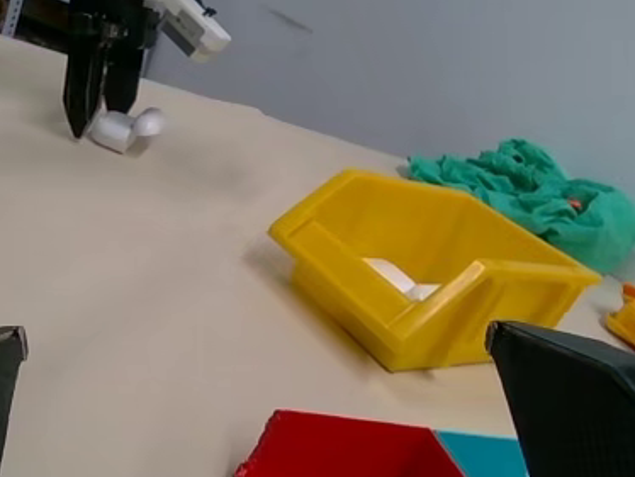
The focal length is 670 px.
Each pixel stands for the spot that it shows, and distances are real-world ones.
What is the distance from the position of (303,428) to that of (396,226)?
267mm

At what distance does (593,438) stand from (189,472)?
0.628 feet

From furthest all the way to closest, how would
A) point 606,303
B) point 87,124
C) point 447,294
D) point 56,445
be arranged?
point 606,303 → point 87,124 → point 447,294 → point 56,445

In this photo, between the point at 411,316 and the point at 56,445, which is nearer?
the point at 56,445

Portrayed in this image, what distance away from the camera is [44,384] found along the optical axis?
0.814ft

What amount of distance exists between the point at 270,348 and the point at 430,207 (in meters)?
0.201

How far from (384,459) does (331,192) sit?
0.199m

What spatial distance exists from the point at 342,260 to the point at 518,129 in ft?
2.355

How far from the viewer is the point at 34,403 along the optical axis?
0.777 ft

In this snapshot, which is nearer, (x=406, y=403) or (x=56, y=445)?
(x=56, y=445)

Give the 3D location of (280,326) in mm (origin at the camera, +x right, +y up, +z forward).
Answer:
(-21, -51, 380)

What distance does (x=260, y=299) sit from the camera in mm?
401

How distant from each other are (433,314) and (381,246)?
0.430 feet

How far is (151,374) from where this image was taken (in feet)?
0.933

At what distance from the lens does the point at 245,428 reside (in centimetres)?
27.9

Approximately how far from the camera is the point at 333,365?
0.368 meters

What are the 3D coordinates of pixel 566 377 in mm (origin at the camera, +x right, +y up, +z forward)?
(30, -17, 85)

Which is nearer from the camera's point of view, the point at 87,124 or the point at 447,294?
the point at 447,294

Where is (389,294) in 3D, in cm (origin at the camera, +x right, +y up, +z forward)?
(4.0, -3.2, 38.5)

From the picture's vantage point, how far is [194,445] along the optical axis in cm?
25.6

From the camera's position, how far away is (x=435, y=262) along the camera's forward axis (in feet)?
1.791

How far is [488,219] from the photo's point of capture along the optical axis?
20.81 inches

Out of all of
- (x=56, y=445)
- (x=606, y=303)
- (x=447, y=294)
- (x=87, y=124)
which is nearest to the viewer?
(x=56, y=445)
